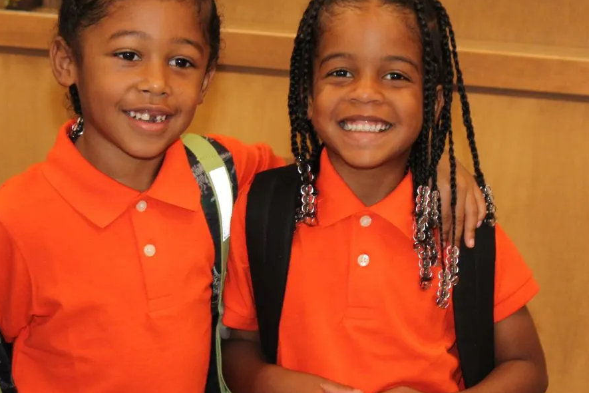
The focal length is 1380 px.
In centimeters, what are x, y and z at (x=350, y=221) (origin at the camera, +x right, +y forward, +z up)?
(7, 178, -3)

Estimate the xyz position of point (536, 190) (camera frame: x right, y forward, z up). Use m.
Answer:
(0.49, 2.79, 0.01)

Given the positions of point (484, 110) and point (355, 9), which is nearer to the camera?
point (355, 9)

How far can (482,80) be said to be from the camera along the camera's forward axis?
2.76 meters

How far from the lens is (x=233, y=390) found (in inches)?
70.8

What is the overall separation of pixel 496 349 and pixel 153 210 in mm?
485

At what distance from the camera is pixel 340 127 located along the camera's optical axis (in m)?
1.74

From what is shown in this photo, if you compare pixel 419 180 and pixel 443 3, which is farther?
pixel 443 3

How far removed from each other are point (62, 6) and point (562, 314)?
1.39 metres

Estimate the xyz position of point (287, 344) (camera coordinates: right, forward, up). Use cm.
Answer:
(-1, 178, -19)

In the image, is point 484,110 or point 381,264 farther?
point 484,110

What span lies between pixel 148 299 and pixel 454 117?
1.27m

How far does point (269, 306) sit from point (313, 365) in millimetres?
93

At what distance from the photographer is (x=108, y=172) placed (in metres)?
1.75

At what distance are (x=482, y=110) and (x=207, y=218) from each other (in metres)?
1.14

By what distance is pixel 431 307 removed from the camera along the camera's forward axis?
69.1 inches

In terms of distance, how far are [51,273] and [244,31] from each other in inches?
51.3

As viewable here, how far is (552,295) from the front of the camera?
2819mm

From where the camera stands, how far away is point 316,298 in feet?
5.78

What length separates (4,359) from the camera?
171cm

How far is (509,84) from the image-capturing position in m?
2.76
